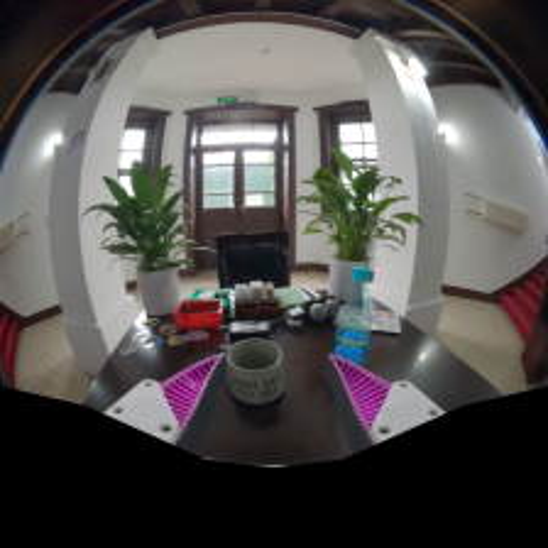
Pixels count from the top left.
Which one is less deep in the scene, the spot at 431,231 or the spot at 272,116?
spot at 431,231
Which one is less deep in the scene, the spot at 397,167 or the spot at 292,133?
spot at 397,167
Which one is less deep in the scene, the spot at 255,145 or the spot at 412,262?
spot at 412,262
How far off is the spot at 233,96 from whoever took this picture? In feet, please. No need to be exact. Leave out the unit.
10
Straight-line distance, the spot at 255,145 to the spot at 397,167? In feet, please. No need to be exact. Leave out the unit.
11
